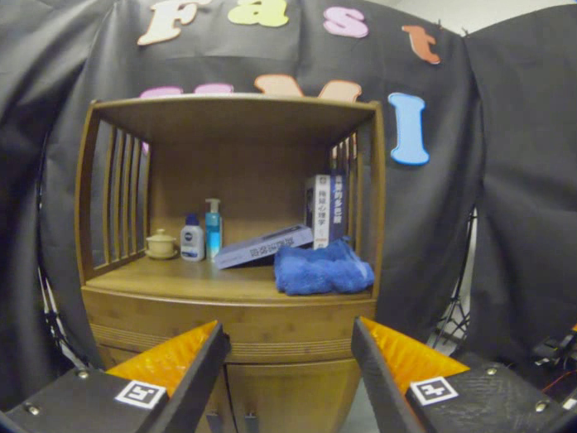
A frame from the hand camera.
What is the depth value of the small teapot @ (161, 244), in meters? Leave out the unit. 0.660
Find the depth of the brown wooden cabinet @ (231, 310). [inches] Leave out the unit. 16.4
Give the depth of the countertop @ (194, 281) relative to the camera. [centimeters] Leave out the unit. 50.7
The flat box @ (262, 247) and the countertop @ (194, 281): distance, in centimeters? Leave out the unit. 20.0
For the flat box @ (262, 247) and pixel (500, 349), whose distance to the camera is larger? pixel (500, 349)
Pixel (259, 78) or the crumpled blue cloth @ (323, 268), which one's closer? crumpled blue cloth @ (323, 268)
